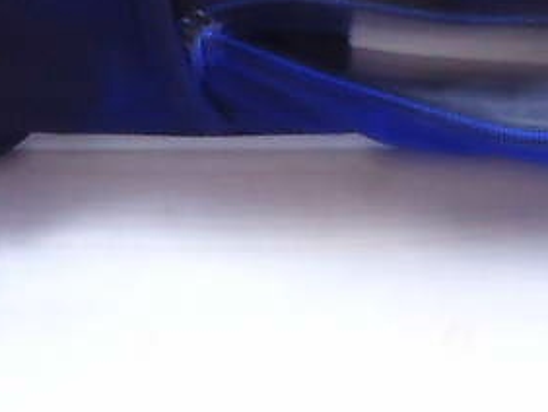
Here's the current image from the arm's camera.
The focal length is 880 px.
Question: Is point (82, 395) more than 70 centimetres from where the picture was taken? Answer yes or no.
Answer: No.

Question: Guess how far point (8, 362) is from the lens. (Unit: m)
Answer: 0.295 metres.

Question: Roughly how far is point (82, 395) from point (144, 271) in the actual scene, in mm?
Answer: 57 millimetres.

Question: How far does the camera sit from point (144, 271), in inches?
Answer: 12.9 inches.

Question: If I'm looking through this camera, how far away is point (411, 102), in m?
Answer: 0.269 metres.

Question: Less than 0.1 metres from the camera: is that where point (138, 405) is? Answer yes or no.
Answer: No.

